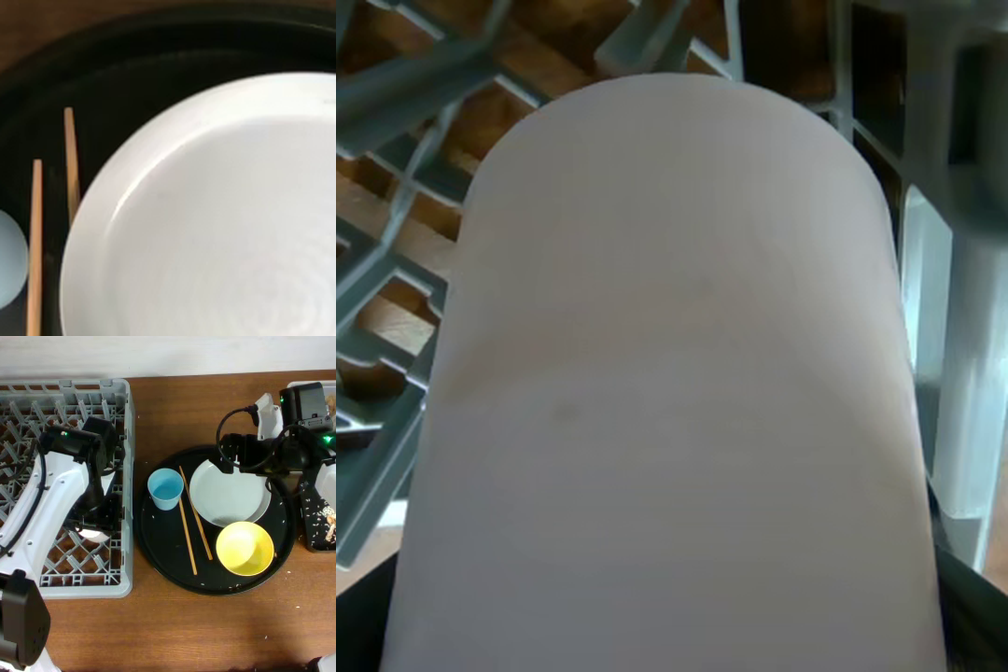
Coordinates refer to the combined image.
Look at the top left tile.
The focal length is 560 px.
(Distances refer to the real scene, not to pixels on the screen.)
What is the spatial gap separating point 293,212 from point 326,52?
66mm

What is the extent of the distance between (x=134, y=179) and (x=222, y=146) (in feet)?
0.137

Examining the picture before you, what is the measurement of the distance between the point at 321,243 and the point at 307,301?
0.025 meters

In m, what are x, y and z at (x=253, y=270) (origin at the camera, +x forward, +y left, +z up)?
(0.261, -0.036, -0.045)

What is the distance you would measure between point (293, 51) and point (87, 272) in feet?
0.437

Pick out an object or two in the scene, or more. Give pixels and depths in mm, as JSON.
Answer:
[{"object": "plate", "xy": [316, 284], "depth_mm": 254}]

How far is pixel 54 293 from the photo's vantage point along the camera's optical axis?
286mm

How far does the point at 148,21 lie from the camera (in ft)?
0.895

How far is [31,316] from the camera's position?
0.284m

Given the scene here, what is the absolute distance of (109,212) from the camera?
0.889ft

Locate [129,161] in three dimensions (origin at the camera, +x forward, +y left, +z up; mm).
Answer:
(266, 19, 3)

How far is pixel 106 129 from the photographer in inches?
11.41

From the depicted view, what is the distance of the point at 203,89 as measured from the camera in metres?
0.278

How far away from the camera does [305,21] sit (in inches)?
9.93

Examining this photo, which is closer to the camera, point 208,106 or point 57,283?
point 208,106

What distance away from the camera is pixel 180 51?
11.07 inches

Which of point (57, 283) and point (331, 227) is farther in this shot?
point (57, 283)

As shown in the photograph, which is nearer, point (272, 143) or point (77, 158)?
point (272, 143)
